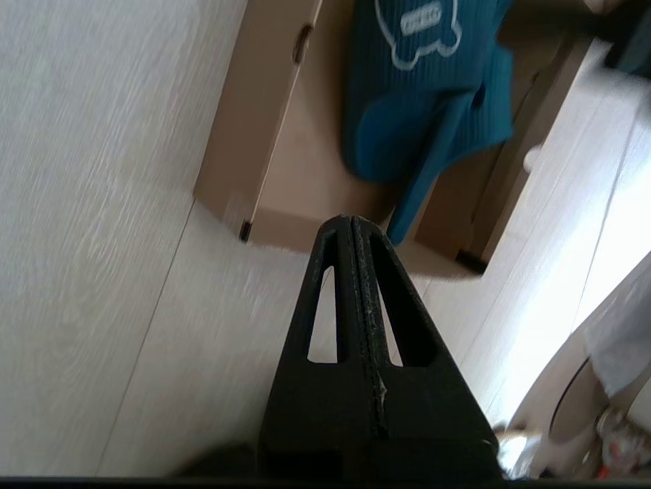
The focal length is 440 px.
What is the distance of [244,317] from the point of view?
19.07 inches

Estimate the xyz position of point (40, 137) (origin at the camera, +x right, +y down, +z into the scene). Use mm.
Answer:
(-206, -77, 308)

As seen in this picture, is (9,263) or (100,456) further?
(100,456)

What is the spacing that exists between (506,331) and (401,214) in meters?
0.47

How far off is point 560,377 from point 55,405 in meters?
1.07

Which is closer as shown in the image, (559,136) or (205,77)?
(205,77)

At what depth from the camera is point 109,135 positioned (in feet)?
1.09

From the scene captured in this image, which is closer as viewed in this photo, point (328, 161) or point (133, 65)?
point (133, 65)

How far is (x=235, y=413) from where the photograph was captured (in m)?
0.54

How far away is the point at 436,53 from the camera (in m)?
0.39

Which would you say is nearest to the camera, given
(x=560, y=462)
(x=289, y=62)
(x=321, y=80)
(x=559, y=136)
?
(x=289, y=62)

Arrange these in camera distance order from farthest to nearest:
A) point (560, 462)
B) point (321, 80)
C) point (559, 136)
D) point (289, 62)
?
point (560, 462) > point (559, 136) > point (321, 80) > point (289, 62)

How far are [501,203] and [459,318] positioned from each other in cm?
27.2

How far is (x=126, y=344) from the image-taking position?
0.42 metres

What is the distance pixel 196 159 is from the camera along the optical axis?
38.0 centimetres

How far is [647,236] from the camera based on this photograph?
1.00 metres

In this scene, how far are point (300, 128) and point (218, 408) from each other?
33.9 cm

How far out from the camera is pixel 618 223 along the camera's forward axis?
2.943 feet

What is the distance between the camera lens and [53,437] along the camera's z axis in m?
0.42

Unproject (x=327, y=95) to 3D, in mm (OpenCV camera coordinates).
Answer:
(1, -146, 432)

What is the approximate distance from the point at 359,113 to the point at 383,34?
7.5 centimetres

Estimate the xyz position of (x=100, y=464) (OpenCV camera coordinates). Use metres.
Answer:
(-0.243, 0.237, 0.460)

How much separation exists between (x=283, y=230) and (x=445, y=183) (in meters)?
0.25
